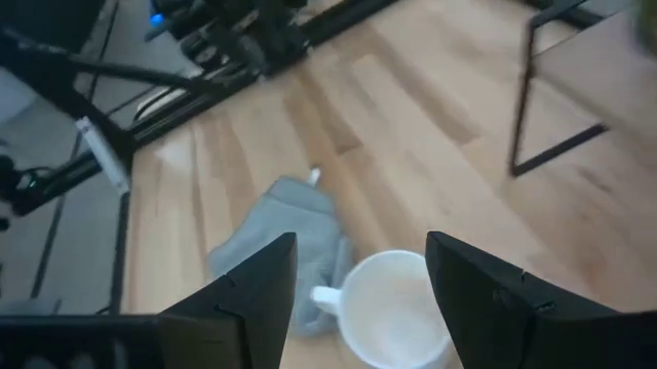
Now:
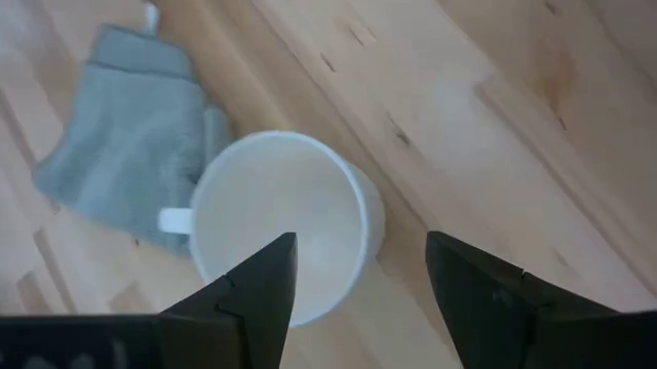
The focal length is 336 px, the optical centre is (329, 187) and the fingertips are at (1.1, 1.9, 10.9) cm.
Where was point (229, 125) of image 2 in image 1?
[352, 251]
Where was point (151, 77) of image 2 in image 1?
[305, 210]
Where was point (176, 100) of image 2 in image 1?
[320, 227]
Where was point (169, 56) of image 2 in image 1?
[321, 201]
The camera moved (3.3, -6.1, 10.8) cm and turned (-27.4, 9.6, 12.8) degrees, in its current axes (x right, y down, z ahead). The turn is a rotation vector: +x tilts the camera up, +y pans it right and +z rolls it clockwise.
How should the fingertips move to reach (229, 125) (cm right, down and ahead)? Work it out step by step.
Same point in image 1: (352, 251)
Lens distortion: small
Without the rotation = (352, 251) rotated by (27.4, -9.6, -12.8) degrees = (290, 87)
Shift in x = 290 - 229 = 61 px
Pixels from centre = 290 - 329 = -39 px
Depth = (focal length * move right - pixels from centre * move ahead) / shift = (336 * 3.3 - (-39) * 10.8) / 61 = (1108.8 - (-421.2)) / 61 = 1530 / 61 = 25.1 cm
Right of the camera = (x - centre x) * depth / focal length = (229 - 329) * 25.1 / 336 = -7.5 cm
Down from the camera = (y - centre y) * depth / focal length = (125 - 187) * 25.1 / 336 = -4.6 cm
Offset = (right, down, depth) - fingertips = (-7.5, -4.6, 25.1) - (1.1, 1.9, 10.9) = (-8.6, -6.5, 14.2) cm
Between the fingers? no
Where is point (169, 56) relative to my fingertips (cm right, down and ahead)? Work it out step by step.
Same point in image 1: (321, 201)
Lens distortion: small
Without the rotation = (321, 201) rotated by (27.4, -9.6, -12.8) degrees = (244, 39)
Shift in x = 244 - 169 = 75 px
Pixels from centre = 244 - 329 = -85 px
Depth = (focal length * move right - pixels from centre * move ahead) / shift = (336 * 3.3 - (-85) * 10.8) / 75 = (1108.8 - (-918)) / 75 = 2026.8 / 75 = 27.0 cm
Right of the camera ~ -13.0 cm
Down from the camera ~ -10.7 cm
Offset = (right, down, depth) - fingertips = (-13.0, -10.7, 27.0) - (1.1, 1.9, 10.9) = (-14.1, -12.6, 16.1) cm
Between the fingers? no
